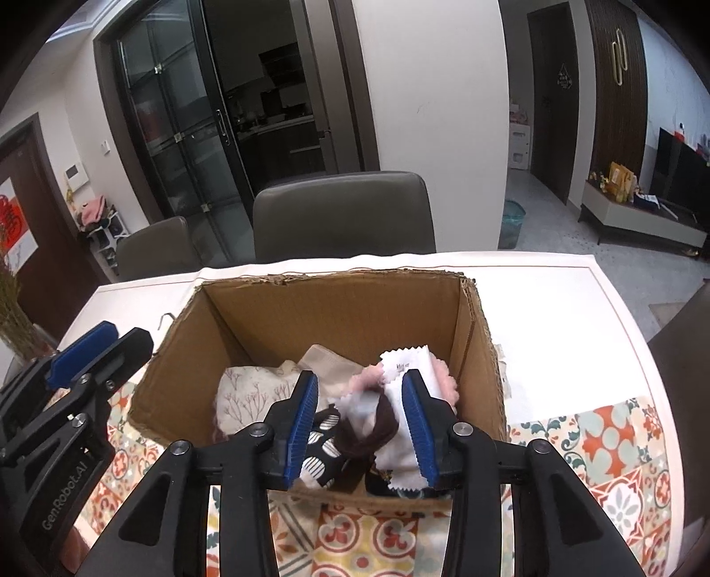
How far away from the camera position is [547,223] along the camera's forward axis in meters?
1.726

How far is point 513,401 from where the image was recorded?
0.247m

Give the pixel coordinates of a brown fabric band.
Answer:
(368, 430)

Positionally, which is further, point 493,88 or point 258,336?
point 493,88

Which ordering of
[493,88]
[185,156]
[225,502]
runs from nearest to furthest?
[225,502]
[493,88]
[185,156]

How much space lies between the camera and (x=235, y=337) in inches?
10.58

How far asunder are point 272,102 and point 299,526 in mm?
3812

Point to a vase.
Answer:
(11, 320)

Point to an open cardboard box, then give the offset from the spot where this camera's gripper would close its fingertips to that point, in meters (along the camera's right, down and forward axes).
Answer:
[333,310], offset (-0.022, -0.032, 0.091)

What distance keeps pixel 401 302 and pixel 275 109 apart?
11.993 feet

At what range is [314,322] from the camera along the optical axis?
0.233 metres

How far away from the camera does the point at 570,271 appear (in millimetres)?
364

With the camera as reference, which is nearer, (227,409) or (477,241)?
(227,409)

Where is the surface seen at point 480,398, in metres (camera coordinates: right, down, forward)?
(0.067, 0.051, 0.135)

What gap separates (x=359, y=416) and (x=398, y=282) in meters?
0.095

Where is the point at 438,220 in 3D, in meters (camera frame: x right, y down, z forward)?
(0.385, -0.414, 1.246)

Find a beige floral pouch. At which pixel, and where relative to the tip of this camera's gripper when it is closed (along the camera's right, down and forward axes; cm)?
[248,395], offset (-10.0, 4.3, 9.2)

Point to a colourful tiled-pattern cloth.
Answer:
(613, 443)

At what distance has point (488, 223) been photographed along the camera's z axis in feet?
3.959

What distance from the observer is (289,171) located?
2.948 m

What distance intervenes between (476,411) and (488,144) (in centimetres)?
119.1

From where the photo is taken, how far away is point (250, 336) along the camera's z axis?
263 millimetres
